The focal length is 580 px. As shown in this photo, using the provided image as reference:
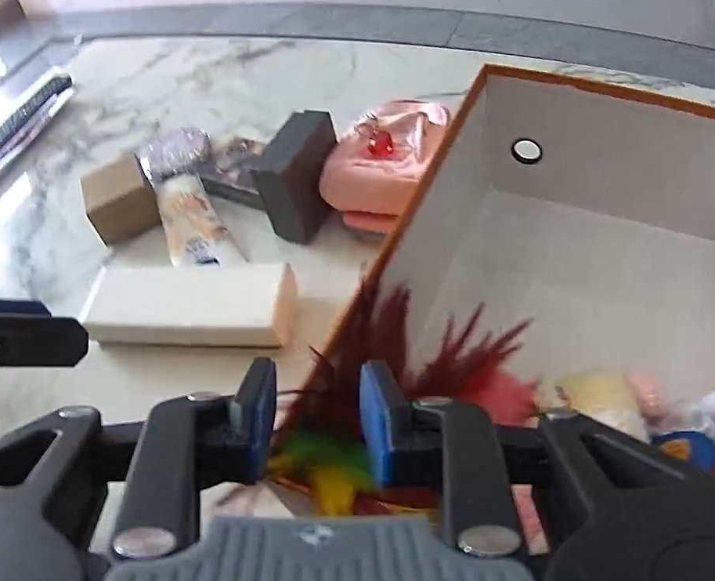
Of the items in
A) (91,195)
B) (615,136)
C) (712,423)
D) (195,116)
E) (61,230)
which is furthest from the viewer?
(195,116)

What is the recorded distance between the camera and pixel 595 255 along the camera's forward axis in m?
0.40

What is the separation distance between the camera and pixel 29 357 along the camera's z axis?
18.6 centimetres

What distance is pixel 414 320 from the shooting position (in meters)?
0.36

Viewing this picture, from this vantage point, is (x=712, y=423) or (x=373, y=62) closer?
(x=712, y=423)

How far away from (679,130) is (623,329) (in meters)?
0.14

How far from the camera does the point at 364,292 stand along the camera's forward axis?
10.76 inches

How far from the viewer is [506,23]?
1.39 m

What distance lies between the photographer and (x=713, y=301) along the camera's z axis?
35.6 cm

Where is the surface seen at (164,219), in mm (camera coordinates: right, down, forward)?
(-161, -58, 472)

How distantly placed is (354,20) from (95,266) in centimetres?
129.0

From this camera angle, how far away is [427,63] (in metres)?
0.59

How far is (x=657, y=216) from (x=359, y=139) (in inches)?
9.37

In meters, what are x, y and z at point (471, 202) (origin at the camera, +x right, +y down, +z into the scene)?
(0.082, -0.062, 0.416)

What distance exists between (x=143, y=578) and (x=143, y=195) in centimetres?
46.9

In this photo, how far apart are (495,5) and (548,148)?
1.23 metres

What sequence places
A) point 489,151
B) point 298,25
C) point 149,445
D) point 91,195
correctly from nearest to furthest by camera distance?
1. point 149,445
2. point 489,151
3. point 91,195
4. point 298,25

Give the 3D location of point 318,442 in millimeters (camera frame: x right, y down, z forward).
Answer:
(-16, 65, 243)

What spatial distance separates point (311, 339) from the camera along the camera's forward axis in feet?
1.31

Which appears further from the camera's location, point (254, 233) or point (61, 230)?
point (61, 230)

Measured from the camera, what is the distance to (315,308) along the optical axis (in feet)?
1.36

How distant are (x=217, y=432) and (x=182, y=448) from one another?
1.9 cm

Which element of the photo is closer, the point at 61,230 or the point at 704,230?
the point at 704,230
